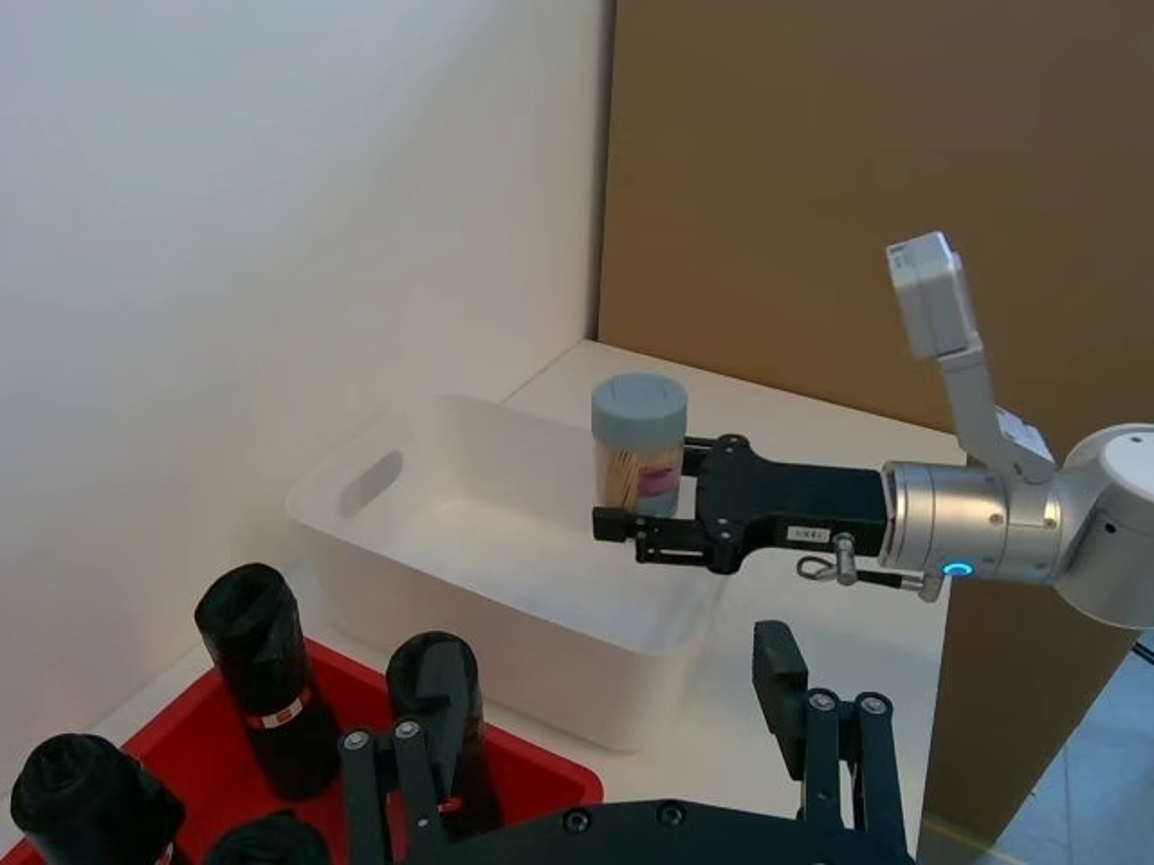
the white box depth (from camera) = 64 cm.
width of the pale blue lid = 5 cm.
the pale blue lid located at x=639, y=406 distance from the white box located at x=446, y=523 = 34 cm.
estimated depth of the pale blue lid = 36 cm.
